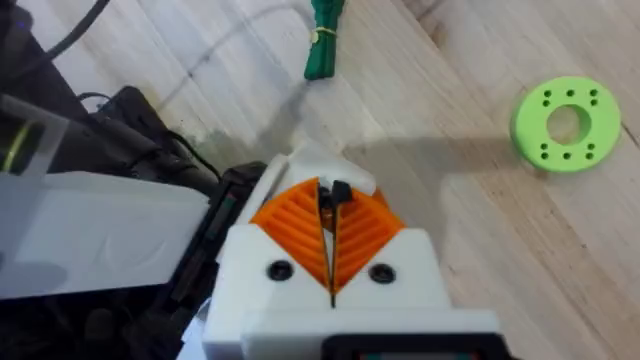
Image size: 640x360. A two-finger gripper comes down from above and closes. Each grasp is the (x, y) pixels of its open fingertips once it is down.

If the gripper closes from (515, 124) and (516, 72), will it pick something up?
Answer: No

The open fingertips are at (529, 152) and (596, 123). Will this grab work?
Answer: No

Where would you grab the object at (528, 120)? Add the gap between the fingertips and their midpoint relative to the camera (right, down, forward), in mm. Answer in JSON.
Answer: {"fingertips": [[559, 128], [564, 181]], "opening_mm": 51, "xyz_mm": [228, -19, 351]}

